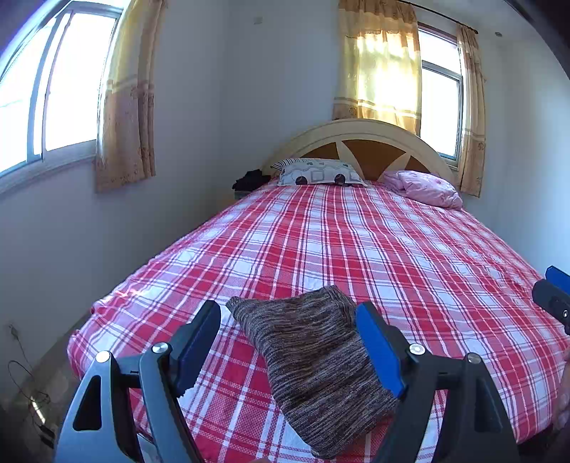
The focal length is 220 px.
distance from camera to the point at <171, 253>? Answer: About 21.6 in
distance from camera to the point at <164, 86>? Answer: About 40.4 in
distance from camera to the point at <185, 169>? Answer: About 60.4 in
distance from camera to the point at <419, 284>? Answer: About 18.1 in
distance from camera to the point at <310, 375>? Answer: About 8.9 in
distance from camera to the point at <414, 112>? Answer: About 55.4 in
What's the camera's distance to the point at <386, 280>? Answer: About 18.9 in
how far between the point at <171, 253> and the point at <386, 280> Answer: About 22.2 in
